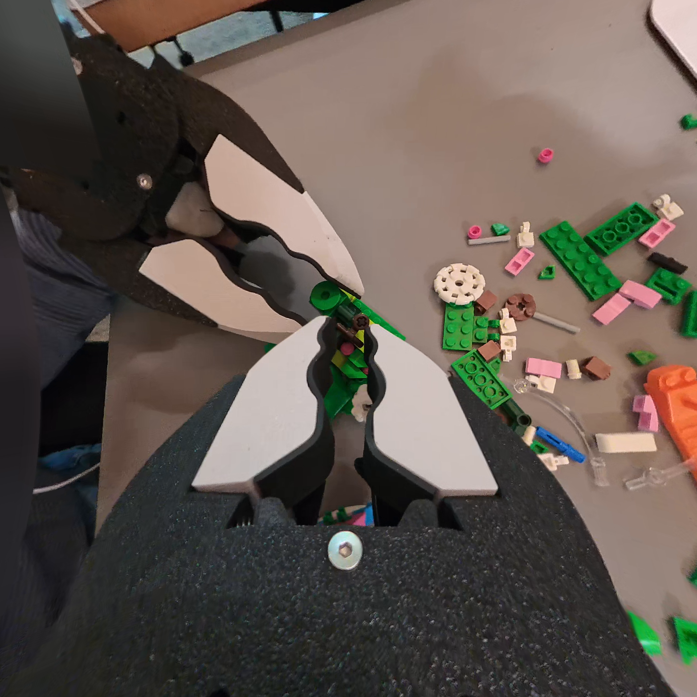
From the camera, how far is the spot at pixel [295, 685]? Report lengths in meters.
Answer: 0.037
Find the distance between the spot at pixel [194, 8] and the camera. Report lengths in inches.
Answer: 9.2
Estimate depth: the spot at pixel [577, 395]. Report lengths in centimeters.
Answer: 15.6
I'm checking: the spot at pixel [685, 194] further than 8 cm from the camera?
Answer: yes
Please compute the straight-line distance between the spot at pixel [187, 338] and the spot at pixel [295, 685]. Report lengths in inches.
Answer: 8.4
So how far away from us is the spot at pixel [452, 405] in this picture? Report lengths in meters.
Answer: 0.083
